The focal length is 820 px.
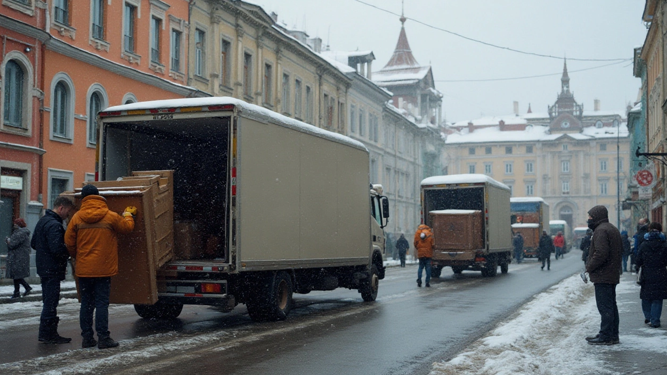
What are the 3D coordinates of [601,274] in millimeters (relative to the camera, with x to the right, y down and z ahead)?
(3238, 1054, 9871)

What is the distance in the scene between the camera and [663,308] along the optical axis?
14.9 meters

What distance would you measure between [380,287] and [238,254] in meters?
11.1

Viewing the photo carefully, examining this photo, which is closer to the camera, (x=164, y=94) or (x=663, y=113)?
(x=164, y=94)

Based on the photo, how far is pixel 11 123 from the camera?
72.0 feet

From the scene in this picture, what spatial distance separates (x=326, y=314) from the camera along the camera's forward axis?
45.1 ft

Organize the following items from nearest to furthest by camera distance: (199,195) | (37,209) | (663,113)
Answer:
1. (199,195)
2. (37,209)
3. (663,113)

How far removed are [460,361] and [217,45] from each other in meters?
26.6

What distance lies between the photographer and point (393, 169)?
62.4 meters

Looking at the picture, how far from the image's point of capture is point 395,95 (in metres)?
75.5

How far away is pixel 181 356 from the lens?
8735 mm

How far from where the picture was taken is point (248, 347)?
955cm

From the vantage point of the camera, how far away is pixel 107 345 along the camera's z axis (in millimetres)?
9234

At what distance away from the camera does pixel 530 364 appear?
8.29 m

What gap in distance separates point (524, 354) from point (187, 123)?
5.90 m

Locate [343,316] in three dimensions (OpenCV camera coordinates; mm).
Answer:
(161, 2109, 13317)

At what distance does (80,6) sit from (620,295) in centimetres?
1766

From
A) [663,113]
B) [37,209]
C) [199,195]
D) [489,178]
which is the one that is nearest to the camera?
[199,195]

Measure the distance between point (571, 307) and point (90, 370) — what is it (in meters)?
10.5

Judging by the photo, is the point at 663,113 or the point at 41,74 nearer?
the point at 41,74

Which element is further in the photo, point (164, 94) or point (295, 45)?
point (295, 45)

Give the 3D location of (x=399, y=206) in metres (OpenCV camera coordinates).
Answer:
(5.14, 1.52, 63.69)

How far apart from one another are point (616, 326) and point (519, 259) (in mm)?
33930
